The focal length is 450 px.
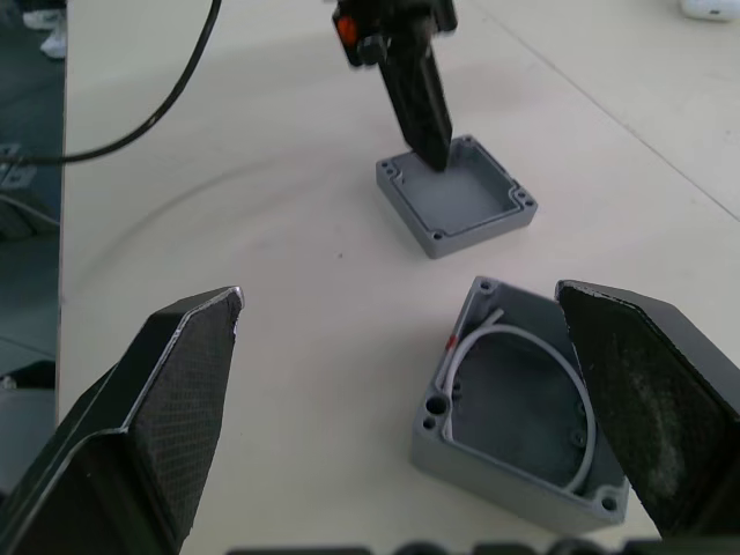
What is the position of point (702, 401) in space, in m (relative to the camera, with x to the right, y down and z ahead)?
(0.045, 0.017, 0.061)

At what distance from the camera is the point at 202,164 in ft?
1.040

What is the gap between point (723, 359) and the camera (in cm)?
6.5

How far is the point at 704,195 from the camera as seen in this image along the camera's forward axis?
0.934 feet

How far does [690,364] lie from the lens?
0.063m

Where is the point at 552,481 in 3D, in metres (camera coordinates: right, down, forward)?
(0.073, 0.084, 0.180)

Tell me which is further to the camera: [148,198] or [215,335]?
[148,198]

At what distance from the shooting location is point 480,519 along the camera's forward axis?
18.0cm

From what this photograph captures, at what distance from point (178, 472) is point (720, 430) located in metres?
0.076

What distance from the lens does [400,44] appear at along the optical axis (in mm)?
218

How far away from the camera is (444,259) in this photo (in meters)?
0.262

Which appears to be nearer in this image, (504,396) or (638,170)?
(504,396)

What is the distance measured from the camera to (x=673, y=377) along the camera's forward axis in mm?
65

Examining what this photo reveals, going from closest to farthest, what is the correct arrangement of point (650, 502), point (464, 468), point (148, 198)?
point (650, 502) → point (464, 468) → point (148, 198)

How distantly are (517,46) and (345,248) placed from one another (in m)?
0.272

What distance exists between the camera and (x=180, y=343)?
0.230 ft

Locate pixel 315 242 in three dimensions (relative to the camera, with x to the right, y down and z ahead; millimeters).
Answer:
(-33, -19, 273)

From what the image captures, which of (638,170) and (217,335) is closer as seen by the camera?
(217,335)

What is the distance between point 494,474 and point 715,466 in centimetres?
10.3

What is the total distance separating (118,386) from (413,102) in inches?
8.44

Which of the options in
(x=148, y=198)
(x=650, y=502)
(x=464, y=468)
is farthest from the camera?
(x=148, y=198)

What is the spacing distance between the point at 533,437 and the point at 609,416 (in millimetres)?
121

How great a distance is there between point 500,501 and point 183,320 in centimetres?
15.1
